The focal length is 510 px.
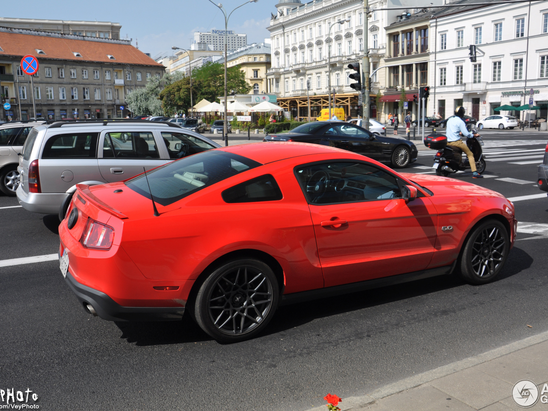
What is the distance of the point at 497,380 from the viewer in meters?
3.32

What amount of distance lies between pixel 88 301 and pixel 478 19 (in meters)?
63.4

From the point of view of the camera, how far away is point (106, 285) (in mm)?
3676

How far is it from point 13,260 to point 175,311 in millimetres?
3564

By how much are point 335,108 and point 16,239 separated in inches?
2246

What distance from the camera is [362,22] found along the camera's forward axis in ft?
241

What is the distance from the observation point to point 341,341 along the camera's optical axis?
4165 mm

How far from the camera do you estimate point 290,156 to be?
176 inches

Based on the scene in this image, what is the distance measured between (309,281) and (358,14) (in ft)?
251

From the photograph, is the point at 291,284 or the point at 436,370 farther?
the point at 291,284

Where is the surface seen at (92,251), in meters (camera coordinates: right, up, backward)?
(-1.33, -0.34, -3.75)

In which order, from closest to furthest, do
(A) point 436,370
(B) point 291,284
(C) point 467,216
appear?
(A) point 436,370
(B) point 291,284
(C) point 467,216

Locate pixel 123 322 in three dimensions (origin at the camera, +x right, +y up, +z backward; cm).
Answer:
(-133, -103, -453)

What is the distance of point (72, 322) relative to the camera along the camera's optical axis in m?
4.49

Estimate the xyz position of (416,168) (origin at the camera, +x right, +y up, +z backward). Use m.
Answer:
(4.58, 1.20, -16.46)

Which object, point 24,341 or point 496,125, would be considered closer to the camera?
point 24,341

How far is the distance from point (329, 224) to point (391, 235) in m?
0.70

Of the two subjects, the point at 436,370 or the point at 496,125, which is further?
the point at 496,125

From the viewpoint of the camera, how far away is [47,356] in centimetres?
385

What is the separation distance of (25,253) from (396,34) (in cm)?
7103

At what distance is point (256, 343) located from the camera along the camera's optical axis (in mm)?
4129

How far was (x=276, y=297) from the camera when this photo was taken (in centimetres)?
416

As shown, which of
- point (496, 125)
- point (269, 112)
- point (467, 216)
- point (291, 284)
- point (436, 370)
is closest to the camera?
point (436, 370)
